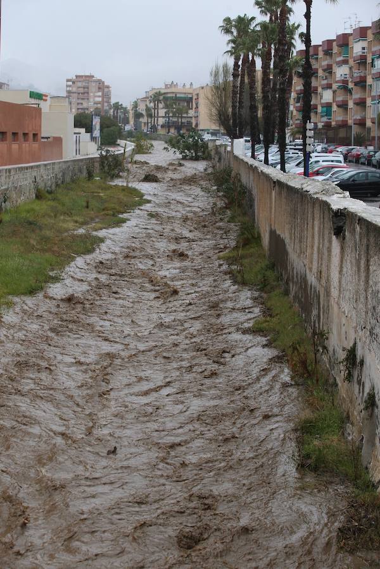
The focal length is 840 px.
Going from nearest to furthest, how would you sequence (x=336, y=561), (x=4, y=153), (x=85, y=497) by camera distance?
(x=336, y=561) → (x=85, y=497) → (x=4, y=153)

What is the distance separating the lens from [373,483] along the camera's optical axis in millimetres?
6801

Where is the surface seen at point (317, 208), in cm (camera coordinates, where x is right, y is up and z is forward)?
(162, 97, 1070)

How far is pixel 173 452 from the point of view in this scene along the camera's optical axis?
27.7 ft

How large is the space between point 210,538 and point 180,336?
6931 mm

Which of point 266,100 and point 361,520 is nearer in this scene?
point 361,520

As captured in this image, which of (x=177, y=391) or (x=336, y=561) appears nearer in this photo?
(x=336, y=561)

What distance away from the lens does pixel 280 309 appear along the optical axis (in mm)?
13836

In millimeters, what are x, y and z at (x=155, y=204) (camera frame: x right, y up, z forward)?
(-1436, 3334, 35094)

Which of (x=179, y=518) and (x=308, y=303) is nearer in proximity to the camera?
(x=179, y=518)

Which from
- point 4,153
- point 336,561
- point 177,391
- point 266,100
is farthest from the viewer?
point 266,100

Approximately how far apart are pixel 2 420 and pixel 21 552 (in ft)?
9.76

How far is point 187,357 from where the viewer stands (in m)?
12.2

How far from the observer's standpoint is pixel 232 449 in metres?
8.52

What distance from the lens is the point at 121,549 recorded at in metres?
6.39

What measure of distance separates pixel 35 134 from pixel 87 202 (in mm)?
18874

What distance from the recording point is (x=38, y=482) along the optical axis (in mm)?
7637

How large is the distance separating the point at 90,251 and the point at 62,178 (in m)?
15.2

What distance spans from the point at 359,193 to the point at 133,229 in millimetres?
14720

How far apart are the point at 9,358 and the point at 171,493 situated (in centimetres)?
456

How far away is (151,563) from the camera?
245 inches

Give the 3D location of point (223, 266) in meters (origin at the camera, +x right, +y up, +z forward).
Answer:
(0.80, 0.42, 19.80)

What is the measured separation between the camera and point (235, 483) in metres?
7.62
